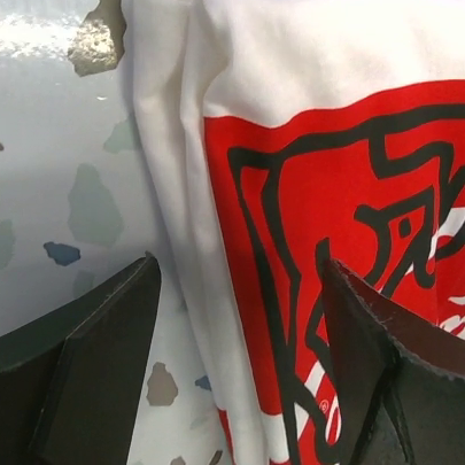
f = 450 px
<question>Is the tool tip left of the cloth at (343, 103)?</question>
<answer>yes</answer>
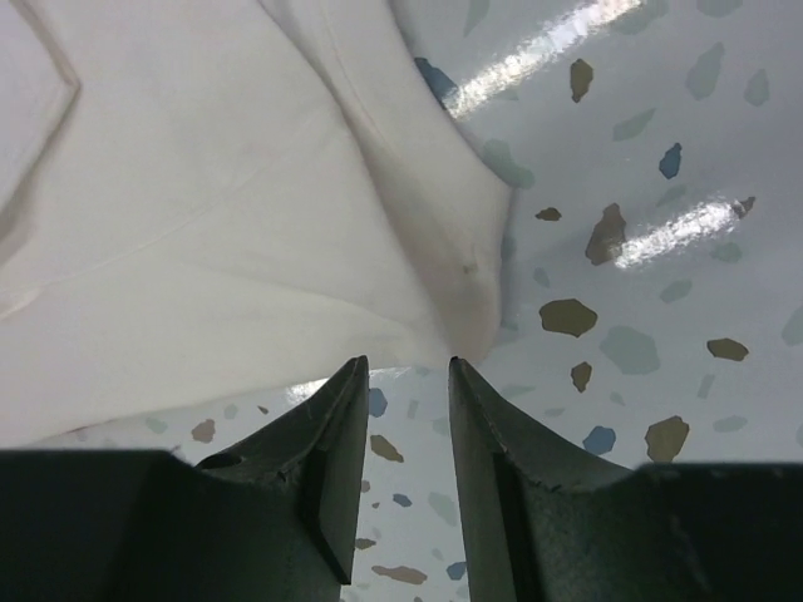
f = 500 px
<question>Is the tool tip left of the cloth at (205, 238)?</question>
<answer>no</answer>
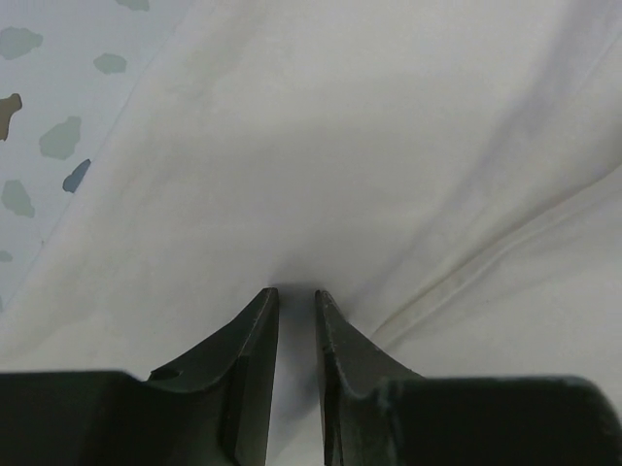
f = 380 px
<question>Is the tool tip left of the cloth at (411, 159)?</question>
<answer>yes</answer>
